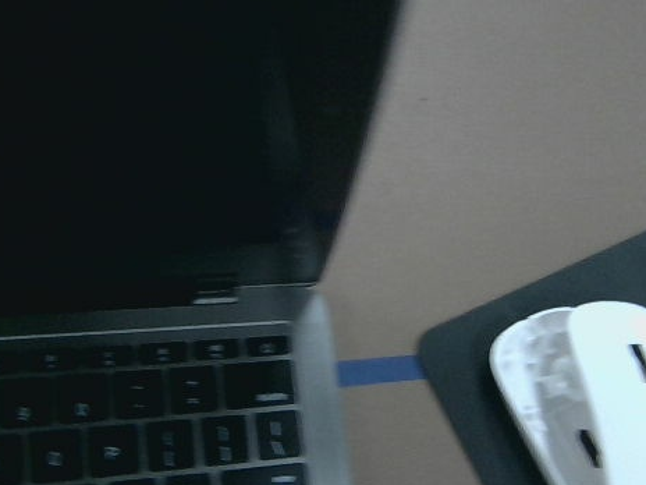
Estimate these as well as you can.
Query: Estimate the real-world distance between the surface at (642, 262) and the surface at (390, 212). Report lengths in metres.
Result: Straight line: 0.117 metres.
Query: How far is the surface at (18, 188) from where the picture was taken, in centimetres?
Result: The surface at (18, 188) sits about 14.5 centimetres away.
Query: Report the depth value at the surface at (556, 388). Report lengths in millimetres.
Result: Its depth is about 253 millimetres.
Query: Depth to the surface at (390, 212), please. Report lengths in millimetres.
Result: It's roughly 275 millimetres from the lens.
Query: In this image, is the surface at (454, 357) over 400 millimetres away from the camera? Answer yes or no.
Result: No
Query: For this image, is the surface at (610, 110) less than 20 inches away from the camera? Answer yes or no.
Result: Yes
